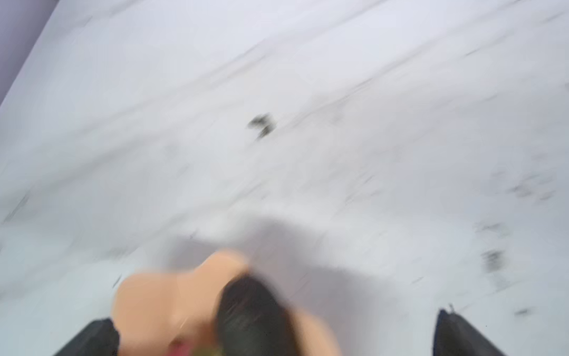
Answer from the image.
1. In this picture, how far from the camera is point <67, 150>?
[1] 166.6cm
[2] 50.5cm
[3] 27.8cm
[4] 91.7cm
2
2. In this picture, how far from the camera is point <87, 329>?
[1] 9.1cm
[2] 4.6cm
1
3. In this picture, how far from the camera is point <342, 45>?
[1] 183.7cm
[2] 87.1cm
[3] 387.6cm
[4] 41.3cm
4
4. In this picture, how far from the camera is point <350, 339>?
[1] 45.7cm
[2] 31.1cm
2
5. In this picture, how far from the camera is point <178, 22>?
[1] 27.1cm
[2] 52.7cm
2
